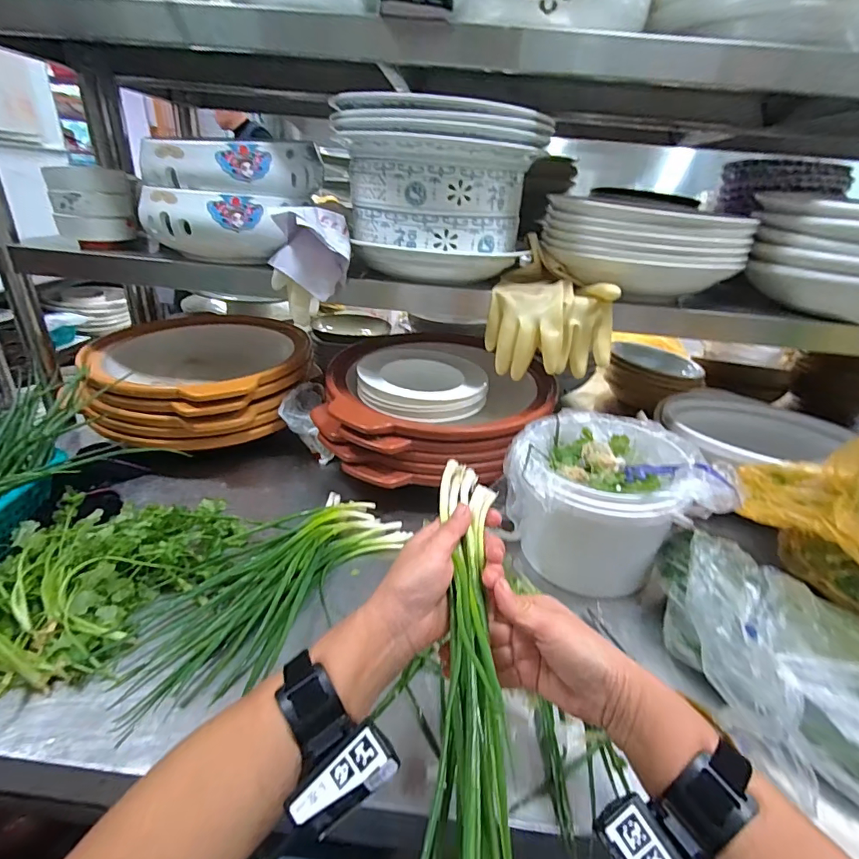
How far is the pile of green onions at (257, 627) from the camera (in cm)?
54.2
